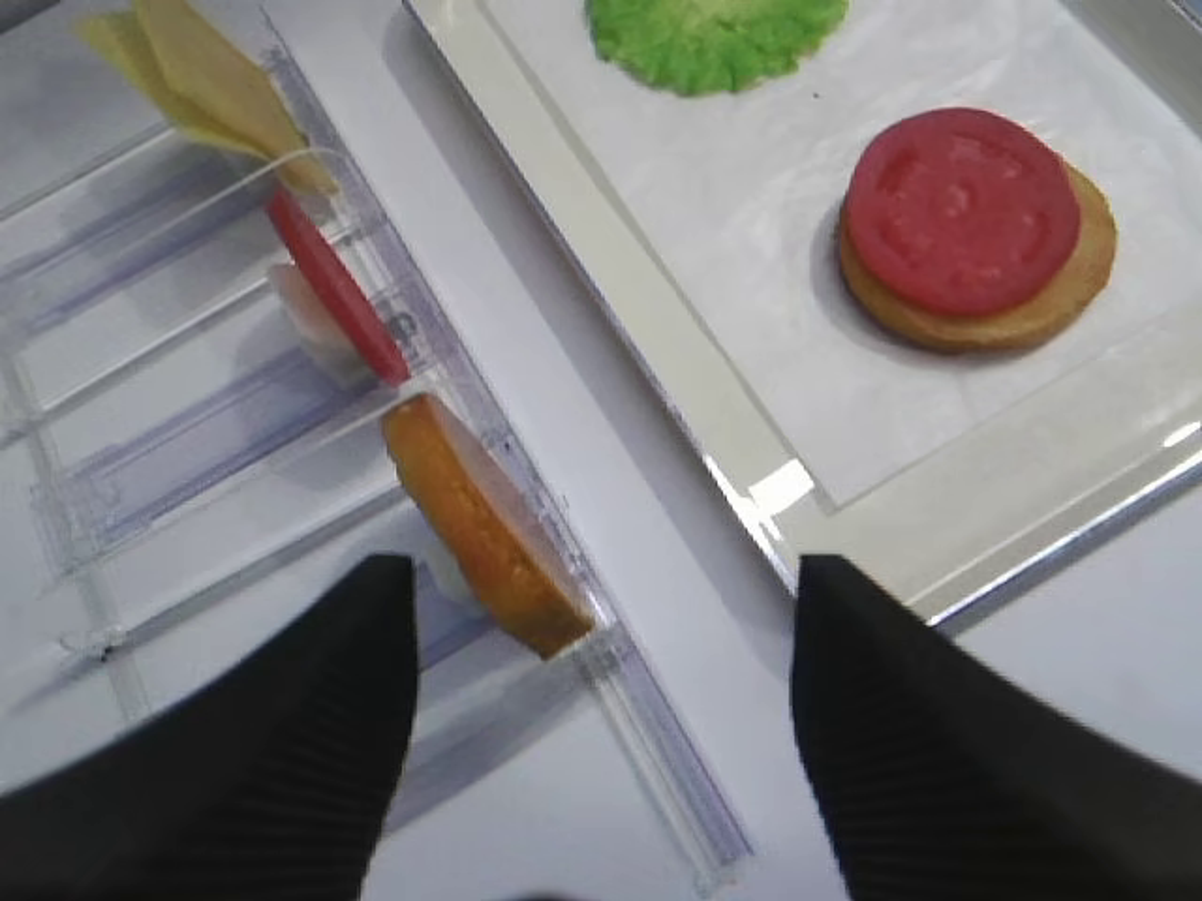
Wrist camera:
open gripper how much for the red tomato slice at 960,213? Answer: Width-wise, the red tomato slice at 960,213 comes in at 8.2 cm.
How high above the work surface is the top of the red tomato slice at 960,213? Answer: Measured up from the work surface, the highest point of the red tomato slice at 960,213 is at 2.5 cm.
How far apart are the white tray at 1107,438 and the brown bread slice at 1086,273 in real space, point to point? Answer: The distance from the white tray at 1107,438 to the brown bread slice at 1086,273 is 6.0 cm.
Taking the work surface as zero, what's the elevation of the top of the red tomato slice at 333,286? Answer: Measured up from the work surface, the highest point of the red tomato slice at 333,286 is at 8.3 cm.
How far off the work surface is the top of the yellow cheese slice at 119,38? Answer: The top of the yellow cheese slice at 119,38 is 8.6 cm above the work surface.
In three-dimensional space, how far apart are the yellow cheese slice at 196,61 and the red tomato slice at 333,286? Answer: The Euclidean distance from the yellow cheese slice at 196,61 to the red tomato slice at 333,286 measures 11.9 cm.
